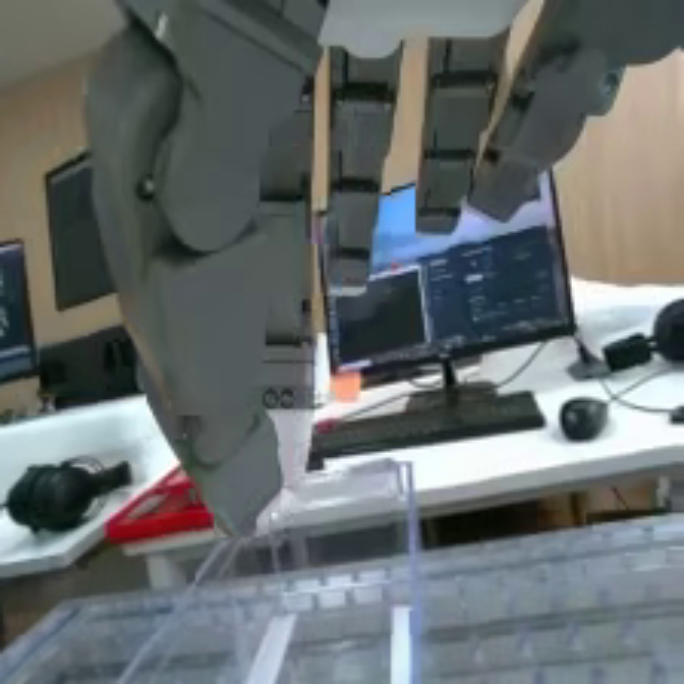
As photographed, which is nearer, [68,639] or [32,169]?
[68,639]

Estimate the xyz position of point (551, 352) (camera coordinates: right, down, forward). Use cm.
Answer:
(54.5, 2.4, 110.9)

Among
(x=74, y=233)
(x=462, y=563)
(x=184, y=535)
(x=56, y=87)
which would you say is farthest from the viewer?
(x=56, y=87)

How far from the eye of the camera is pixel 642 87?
224.6 centimetres

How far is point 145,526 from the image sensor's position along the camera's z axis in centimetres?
61.9

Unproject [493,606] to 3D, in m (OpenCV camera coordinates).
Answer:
(0.083, 0.114, 0.236)

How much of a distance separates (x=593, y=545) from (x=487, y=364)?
931 millimetres

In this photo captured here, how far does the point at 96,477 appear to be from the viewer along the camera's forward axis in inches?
30.88

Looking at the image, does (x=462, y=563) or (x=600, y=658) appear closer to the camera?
(x=600, y=658)

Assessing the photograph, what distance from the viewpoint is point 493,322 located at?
2.968 feet

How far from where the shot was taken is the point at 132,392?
1035mm

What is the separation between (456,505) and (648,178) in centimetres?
240.5

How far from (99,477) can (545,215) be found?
39.05 inches

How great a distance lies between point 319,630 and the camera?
24.2 centimetres

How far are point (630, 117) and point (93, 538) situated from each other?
2.770 metres

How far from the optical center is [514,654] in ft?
0.671

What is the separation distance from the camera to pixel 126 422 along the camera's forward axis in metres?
0.890

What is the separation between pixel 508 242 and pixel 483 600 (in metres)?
0.765

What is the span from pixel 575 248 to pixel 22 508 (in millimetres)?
2509

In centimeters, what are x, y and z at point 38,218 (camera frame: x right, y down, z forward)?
(-222.1, -66.4, 298.7)

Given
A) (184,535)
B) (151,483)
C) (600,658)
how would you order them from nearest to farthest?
(600,658)
(184,535)
(151,483)

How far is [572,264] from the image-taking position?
7.620 ft

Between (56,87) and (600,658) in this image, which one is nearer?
(600,658)
